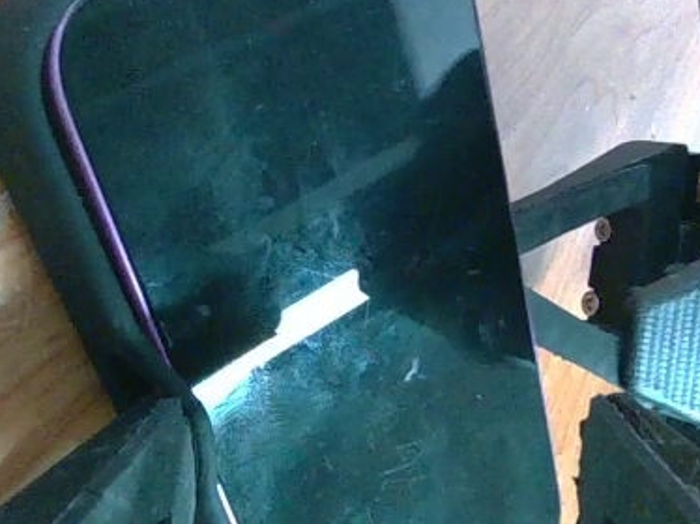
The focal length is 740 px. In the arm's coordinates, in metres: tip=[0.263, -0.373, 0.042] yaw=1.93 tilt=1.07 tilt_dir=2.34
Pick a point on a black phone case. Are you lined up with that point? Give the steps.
Black phone case: pixel (17, 152)
Going straight down, the gripper lands at: (296, 416)
Gap right in the picture ≈ -0.033 m
Gap up in the picture ≈ 0.038 m
Picture right, in the arm's axes = (cos(yaw), sin(yaw)) = (cos(1.93), sin(1.93)) = (-0.352, 0.936)
Picture up, in the arm's axes = (-sin(yaw), cos(yaw)) = (-0.936, -0.352)
Move = gap right · picture right + gap up · picture up = -0.033 · (-0.352, 0.936) + 0.038 · (-0.936, -0.352) = (-0.024, -0.044) m
Target = tip + move = (0.263, -0.373) + (-0.024, -0.044) = (0.239, -0.417) m
Distance to move = √((-0.024)² + (-0.044)²) = 0.050 m
Lined up (within 0.02 m)? 0.050 ≥ 0.02, so no
